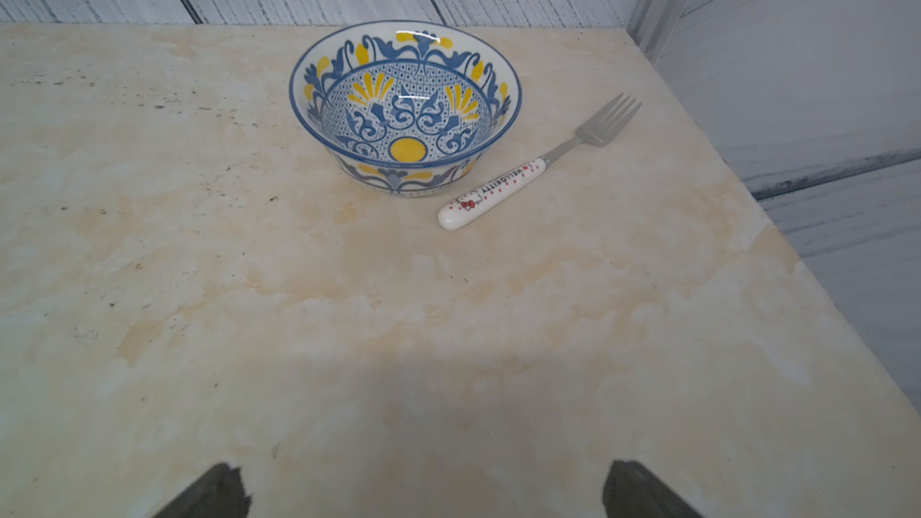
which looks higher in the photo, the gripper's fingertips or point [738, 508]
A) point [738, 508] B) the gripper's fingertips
B
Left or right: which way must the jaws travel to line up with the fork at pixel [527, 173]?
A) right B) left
A
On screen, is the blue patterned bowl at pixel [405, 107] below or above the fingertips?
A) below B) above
B
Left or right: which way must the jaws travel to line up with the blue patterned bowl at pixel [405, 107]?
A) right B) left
B
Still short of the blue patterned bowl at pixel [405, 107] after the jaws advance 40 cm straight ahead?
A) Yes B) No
B
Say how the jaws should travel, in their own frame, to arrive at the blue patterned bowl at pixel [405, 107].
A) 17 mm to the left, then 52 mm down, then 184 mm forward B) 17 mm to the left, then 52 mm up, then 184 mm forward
B
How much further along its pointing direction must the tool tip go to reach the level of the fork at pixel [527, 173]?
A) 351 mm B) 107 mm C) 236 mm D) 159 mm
D
